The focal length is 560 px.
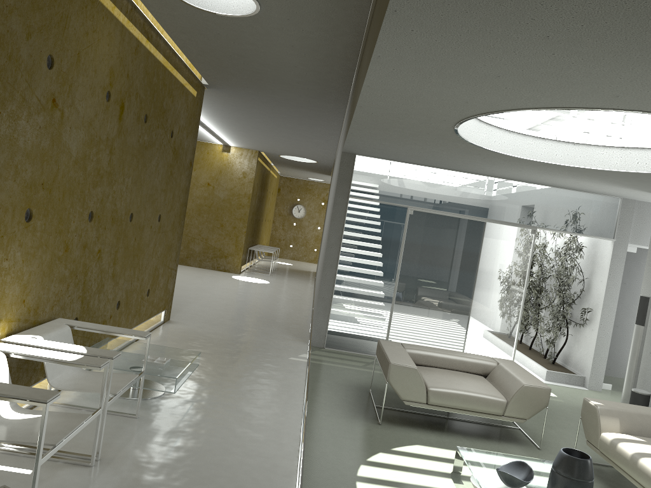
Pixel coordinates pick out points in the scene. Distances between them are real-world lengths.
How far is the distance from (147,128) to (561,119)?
3986 mm

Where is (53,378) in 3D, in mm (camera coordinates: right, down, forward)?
(-1818, 899, 3770)

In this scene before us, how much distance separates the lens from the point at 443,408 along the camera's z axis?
5.04 m

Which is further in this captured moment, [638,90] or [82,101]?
[82,101]

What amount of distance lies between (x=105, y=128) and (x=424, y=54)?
113 inches

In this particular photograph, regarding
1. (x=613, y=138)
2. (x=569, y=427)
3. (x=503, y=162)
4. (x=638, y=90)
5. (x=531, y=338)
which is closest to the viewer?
(x=638, y=90)

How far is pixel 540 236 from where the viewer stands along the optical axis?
10094mm

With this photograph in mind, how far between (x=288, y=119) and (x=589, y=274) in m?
5.25

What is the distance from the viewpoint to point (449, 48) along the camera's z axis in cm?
291

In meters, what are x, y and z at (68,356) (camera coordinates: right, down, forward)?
(-1.55, 0.68, 3.39)

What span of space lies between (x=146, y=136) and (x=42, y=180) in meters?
2.07

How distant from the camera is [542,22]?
7.89 feet

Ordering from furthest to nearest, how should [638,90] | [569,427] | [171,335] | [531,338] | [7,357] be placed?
[531,338]
[171,335]
[569,427]
[7,357]
[638,90]

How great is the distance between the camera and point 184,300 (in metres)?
9.74

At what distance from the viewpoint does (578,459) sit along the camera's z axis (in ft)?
11.5

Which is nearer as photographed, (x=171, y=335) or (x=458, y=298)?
(x=171, y=335)

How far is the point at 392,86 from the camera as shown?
3.85 meters

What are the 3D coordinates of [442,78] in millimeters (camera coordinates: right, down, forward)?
(721, -1018, 3466)

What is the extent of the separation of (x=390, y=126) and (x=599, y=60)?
2.68 meters

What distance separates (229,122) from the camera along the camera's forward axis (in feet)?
35.4

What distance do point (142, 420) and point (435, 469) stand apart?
2251 millimetres

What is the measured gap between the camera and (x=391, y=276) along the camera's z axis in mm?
7757

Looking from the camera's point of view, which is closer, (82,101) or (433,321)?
(82,101)
